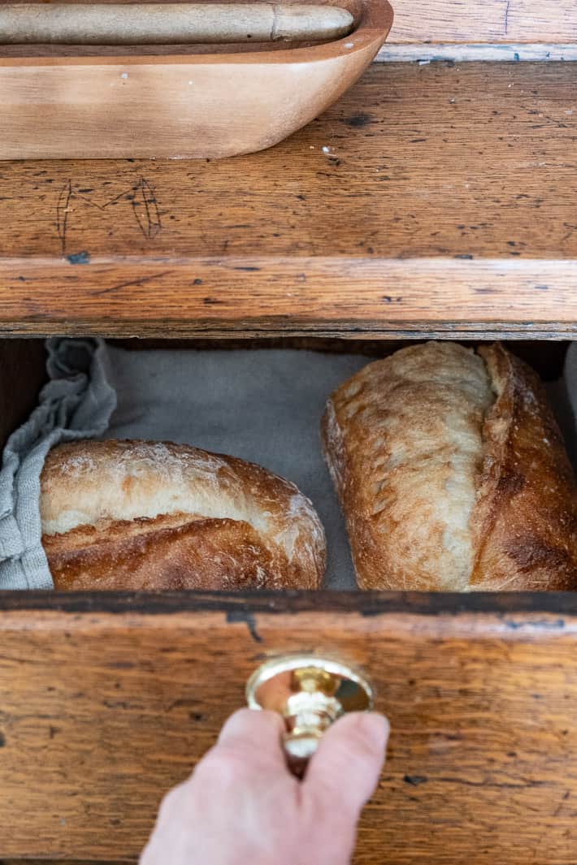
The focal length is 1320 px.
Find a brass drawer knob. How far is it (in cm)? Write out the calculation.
Position in the image: (307, 696)
Edges: (246, 696), (373, 696)
Size in the image = 373 − 246 = 127 px
Real size ≈ 5.5 cm
Distance from the camera = focal length × real size / size in the image = 1320 × 5.5 / 127 = 57.2 cm
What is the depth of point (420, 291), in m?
0.642
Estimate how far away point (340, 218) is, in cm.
65.6
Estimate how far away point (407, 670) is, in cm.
57.6
